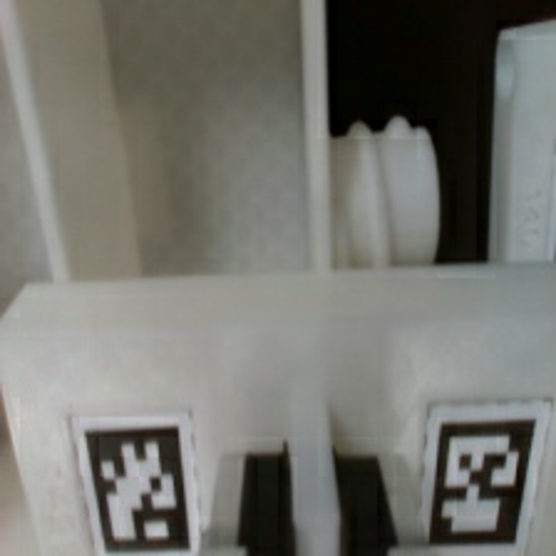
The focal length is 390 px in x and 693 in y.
range to point (x=356, y=85): 0.120 m.
Euclidean point (x=103, y=199)–point (x=358, y=63): 0.078 m.
point (x=356, y=331) vs point (x=520, y=207) closest: Point (x=356, y=331).
